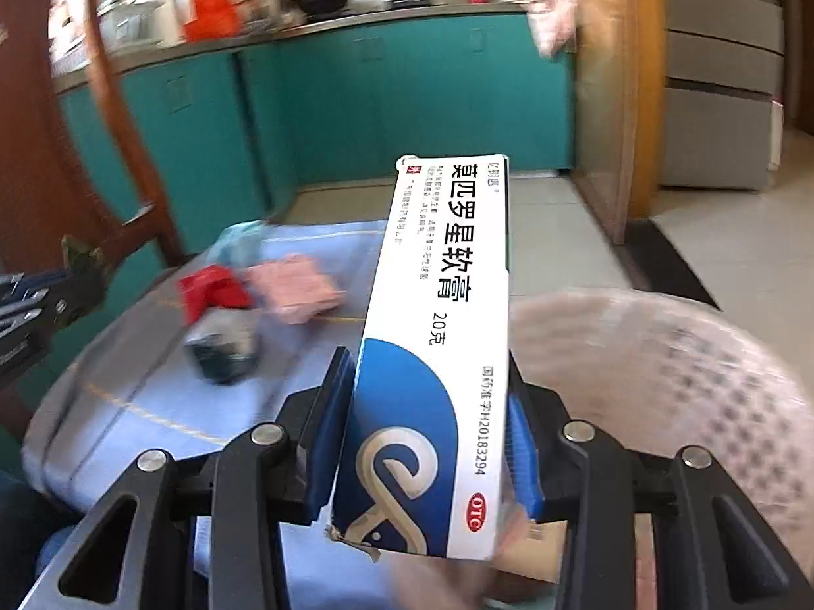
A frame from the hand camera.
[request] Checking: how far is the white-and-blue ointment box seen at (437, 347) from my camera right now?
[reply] 10.4 centimeters
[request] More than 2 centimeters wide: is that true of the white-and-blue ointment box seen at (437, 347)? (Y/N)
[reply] Y
